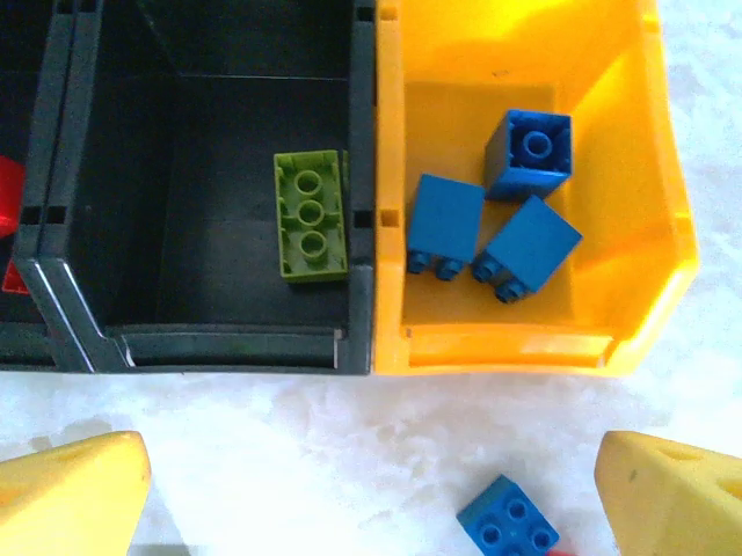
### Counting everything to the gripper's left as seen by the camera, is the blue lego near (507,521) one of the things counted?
no

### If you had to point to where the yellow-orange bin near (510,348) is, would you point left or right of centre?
right

